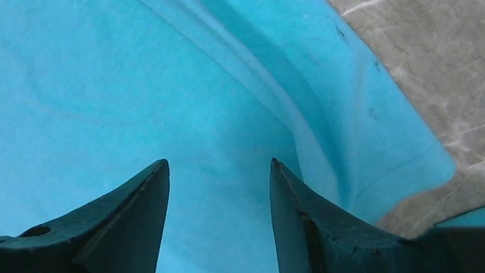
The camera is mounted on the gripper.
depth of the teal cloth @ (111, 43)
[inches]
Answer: roughly 7.1 inches
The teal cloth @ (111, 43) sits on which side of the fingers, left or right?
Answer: left
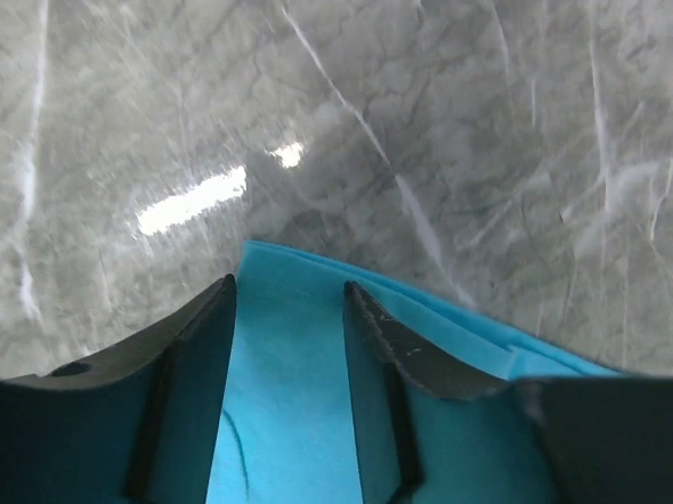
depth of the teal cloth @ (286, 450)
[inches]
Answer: roughly 6.7 inches
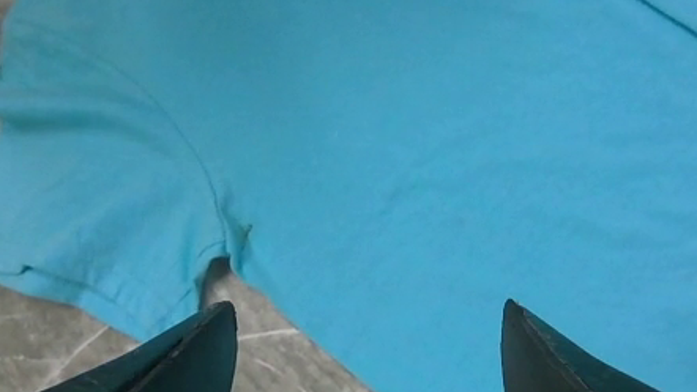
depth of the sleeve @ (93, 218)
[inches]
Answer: roughly 13.8 inches
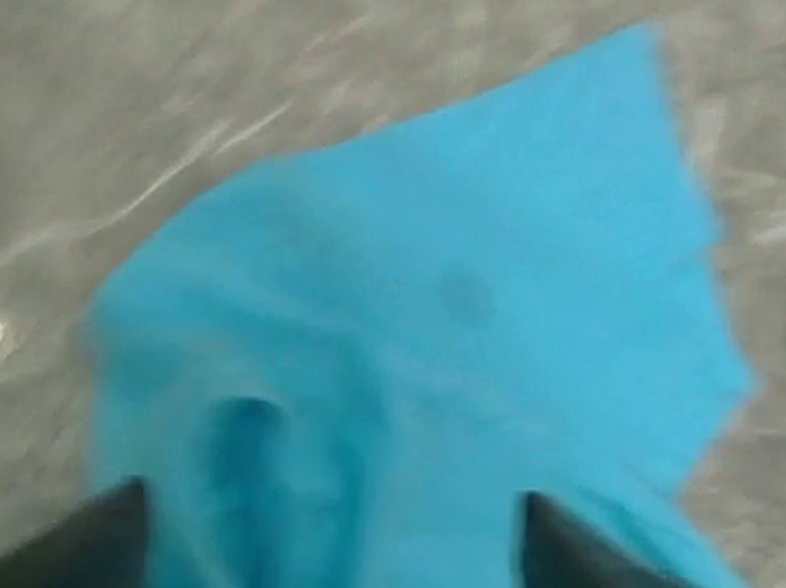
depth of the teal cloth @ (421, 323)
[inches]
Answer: roughly 11.8 inches
